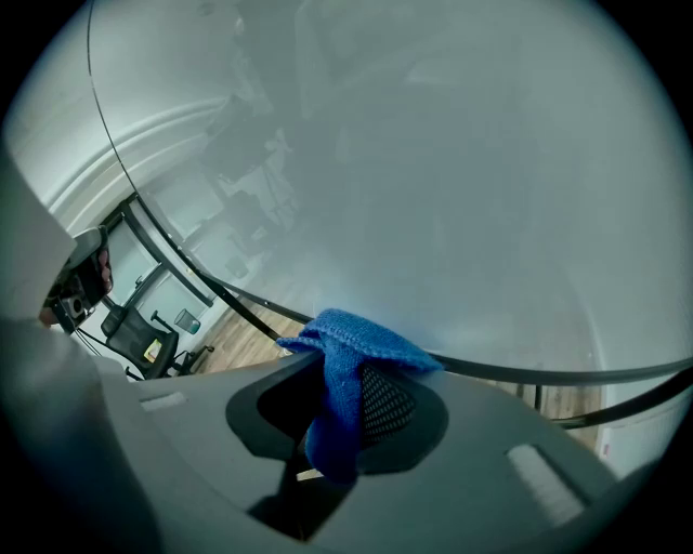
- pixel (221, 343) distance from viewpoint (m): 1.3
- pixel (226, 357) camera range (m): 1.1
- estimated depth of pixel (233, 319) (m): 1.5
- measured distance pixel (233, 319) to pixel (226, 357) (m): 0.4
- depth to pixel (243, 351) (m): 1.1
- lens-to-pixel (235, 340) distance (m): 1.3
